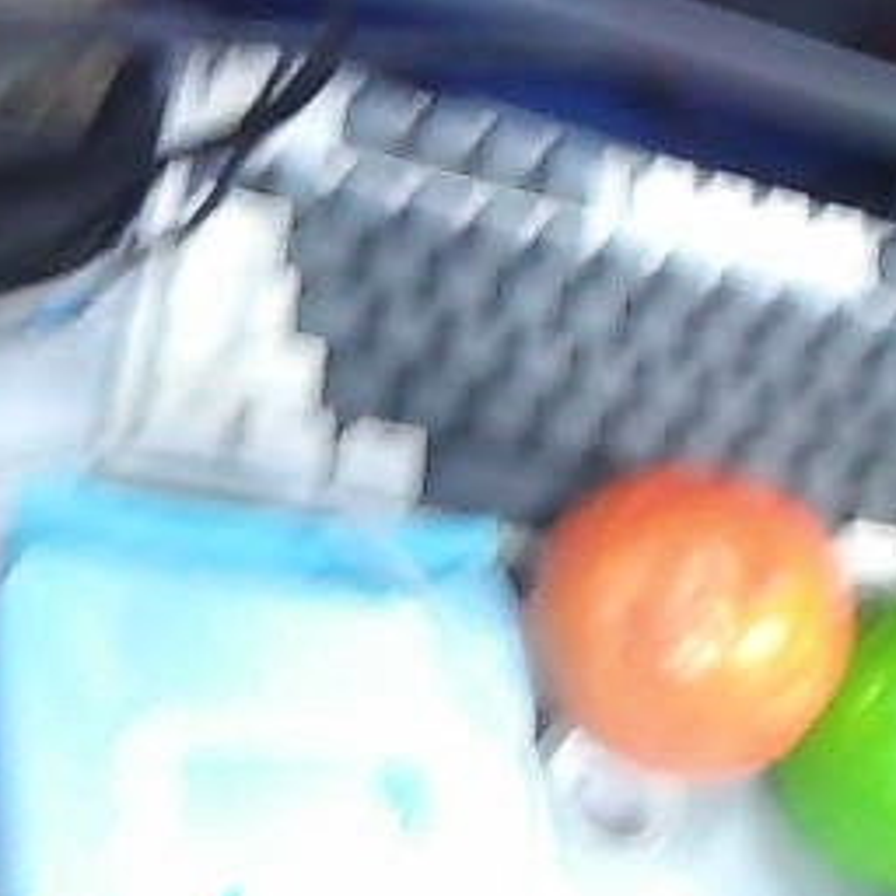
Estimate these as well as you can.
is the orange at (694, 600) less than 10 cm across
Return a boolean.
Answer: true
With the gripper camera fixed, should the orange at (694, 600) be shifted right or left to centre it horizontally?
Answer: left
